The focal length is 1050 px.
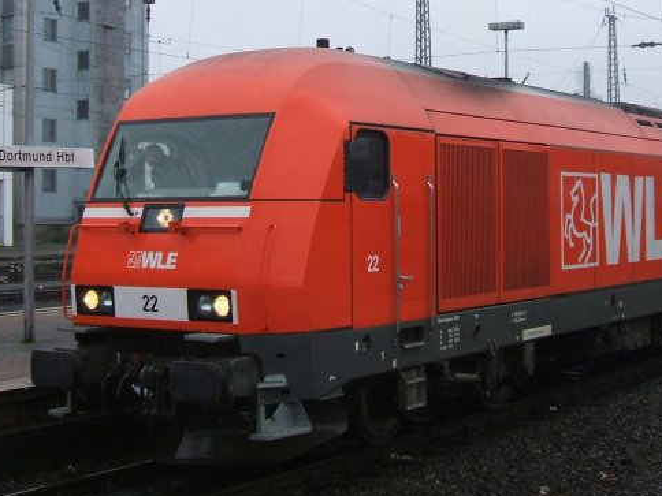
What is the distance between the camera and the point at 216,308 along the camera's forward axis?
7.84 meters

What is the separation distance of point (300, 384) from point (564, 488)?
2.62 m

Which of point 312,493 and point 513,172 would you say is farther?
point 513,172

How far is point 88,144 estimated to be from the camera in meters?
56.9

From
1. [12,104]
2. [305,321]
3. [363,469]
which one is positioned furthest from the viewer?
[12,104]

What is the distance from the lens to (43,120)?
2168 inches

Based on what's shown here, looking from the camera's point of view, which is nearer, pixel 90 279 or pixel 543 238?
pixel 90 279

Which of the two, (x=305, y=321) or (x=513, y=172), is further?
(x=513, y=172)

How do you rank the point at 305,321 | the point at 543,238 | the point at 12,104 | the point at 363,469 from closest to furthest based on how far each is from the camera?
the point at 305,321 < the point at 363,469 < the point at 543,238 < the point at 12,104

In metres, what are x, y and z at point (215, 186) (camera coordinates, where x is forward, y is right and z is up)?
(8.25, -0.90, 0.48)

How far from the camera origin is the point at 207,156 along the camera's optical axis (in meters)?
8.45

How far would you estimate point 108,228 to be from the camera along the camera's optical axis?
8713 millimetres

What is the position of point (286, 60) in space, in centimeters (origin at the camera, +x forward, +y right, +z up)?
(868, -37, 155)

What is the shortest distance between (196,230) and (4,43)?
51.5 metres

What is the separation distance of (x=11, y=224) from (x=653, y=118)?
40842 mm

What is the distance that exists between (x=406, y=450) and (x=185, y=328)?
9.15ft

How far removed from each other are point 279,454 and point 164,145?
8.84 ft

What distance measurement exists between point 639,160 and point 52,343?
7672 mm

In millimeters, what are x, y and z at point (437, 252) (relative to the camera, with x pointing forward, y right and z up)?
(9225, 934, -36)

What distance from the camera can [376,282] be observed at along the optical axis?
8521 mm

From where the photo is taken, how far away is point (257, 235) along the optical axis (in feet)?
25.5

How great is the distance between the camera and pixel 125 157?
8989mm

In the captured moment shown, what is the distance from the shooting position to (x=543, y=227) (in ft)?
35.6
